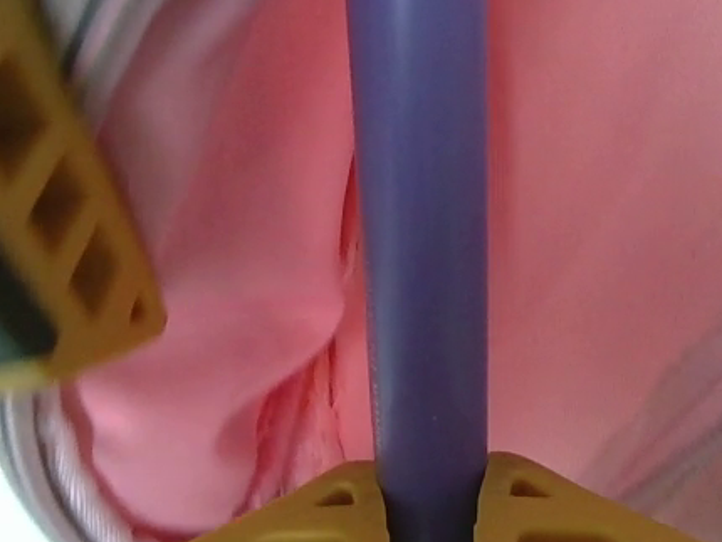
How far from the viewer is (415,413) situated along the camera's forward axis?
79mm

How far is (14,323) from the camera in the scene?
64 mm

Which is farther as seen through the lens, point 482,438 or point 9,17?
point 482,438

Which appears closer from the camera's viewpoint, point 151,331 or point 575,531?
point 575,531

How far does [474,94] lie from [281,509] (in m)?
0.053

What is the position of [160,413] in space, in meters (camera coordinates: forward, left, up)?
(0.109, 0.032, -0.023)

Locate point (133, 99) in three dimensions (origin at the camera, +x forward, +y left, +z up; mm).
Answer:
(78, 26, 20)

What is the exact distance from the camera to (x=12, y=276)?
63 mm

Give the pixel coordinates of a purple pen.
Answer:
(417,222)

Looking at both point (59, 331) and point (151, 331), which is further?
point (151, 331)

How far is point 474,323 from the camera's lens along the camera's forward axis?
77 millimetres

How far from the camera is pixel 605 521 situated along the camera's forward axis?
0.232ft

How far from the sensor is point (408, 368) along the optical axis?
77mm

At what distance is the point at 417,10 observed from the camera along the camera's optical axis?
2.60 inches

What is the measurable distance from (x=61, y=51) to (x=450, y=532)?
0.233ft

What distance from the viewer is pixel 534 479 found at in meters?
0.082

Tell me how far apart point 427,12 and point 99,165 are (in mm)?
41

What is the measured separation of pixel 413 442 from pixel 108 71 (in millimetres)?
54
